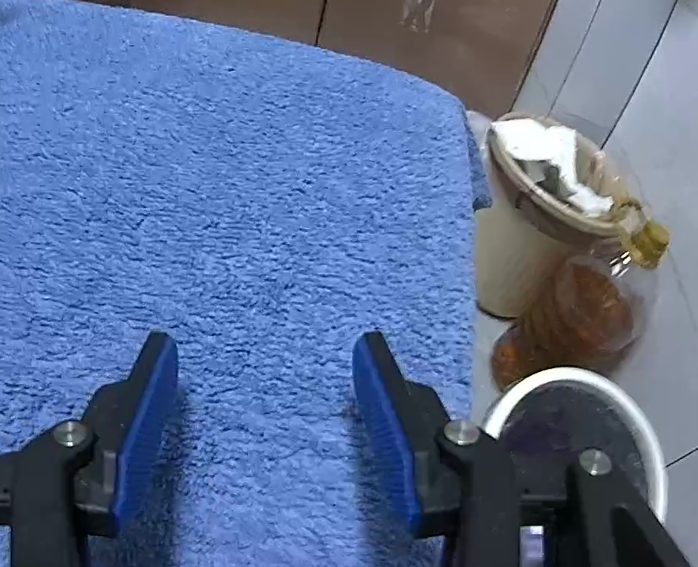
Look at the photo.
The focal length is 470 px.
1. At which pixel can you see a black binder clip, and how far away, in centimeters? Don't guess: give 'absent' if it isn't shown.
absent
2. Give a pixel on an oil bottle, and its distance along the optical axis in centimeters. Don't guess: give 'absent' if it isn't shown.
(x=587, y=310), 58.6 centimetres
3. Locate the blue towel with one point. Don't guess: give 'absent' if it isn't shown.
(x=59, y=195)
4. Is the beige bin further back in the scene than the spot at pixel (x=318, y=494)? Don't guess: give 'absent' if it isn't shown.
Yep.
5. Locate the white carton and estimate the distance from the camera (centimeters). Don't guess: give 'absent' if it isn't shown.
absent
